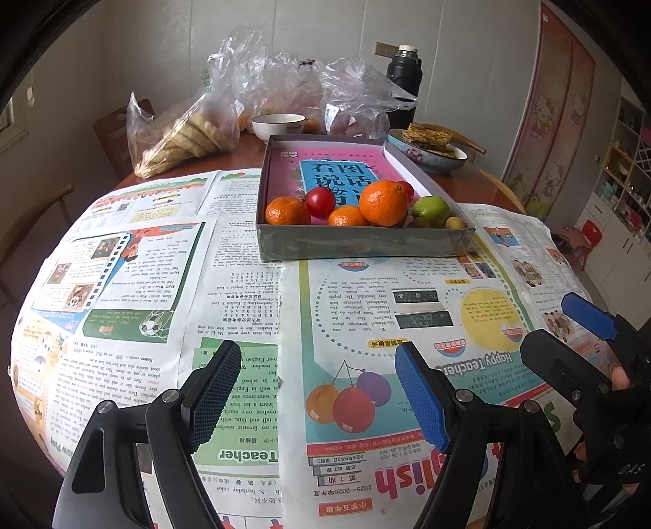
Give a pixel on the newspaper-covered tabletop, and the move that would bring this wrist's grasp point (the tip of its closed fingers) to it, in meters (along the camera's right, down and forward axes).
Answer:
[244,293], offset (-0.062, -0.022, 0.070)

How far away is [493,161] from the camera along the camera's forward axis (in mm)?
1243

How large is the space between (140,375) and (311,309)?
144 mm

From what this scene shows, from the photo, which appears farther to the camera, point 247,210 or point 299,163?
point 299,163

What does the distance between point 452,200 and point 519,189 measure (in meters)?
1.859

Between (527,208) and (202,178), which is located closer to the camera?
(202,178)

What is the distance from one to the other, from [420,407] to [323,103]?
577mm

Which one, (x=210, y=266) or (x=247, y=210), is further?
(x=247, y=210)

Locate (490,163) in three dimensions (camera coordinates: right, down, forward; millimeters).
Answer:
(1130, -762, 1255)

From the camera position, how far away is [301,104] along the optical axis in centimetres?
49.8

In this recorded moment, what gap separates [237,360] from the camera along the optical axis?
110 mm

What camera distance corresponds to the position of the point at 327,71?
404 mm

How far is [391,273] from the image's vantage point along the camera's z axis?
0.756ft

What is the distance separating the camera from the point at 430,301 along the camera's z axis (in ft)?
0.686

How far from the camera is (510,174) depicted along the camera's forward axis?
130.1cm

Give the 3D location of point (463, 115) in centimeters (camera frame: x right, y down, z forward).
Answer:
(81.3, -92.6, 103.7)

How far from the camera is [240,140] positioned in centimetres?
49.7

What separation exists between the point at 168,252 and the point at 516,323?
36.8 cm
